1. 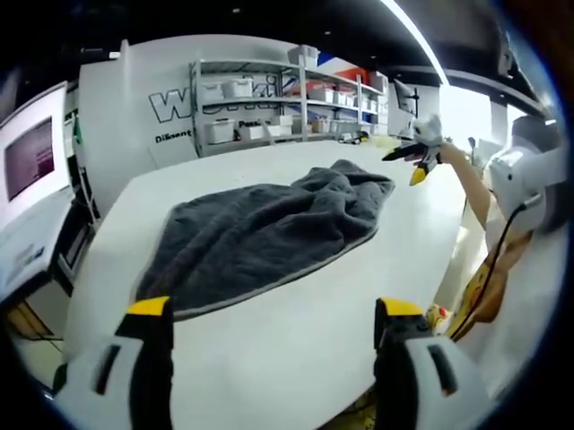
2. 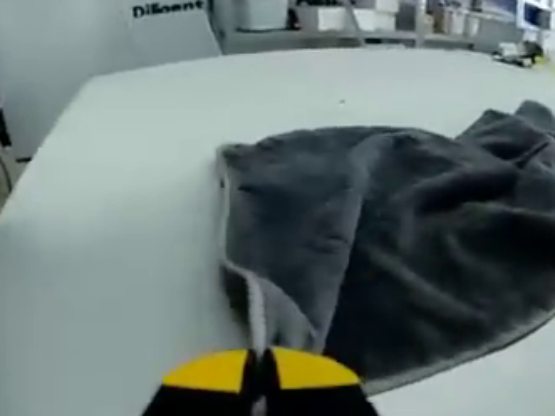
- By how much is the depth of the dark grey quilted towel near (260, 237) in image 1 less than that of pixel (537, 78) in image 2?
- 59.4 cm
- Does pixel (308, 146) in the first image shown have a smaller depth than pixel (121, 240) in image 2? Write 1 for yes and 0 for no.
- 0
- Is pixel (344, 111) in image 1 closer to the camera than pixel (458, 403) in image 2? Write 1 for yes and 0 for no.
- 0
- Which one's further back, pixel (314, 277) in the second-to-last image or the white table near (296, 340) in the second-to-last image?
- pixel (314, 277) in the second-to-last image
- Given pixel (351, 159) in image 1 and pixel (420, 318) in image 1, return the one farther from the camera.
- pixel (351, 159) in image 1
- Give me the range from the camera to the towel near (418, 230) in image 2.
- 25.2 cm
